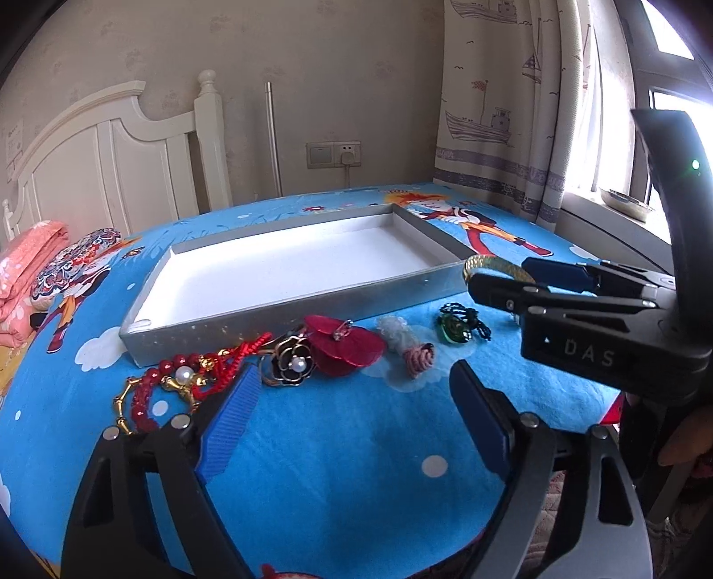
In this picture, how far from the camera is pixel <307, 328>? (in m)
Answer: 0.155 m.
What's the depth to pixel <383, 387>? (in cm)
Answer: The camera is 15.3 cm from pixel <383, 387>.
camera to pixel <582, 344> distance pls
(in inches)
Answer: 2.9 in from the camera.
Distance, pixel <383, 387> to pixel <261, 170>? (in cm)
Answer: I'd say 85.8 cm.
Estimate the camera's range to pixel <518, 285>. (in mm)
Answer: Depth: 122 mm.
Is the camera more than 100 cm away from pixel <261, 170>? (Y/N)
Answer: N.
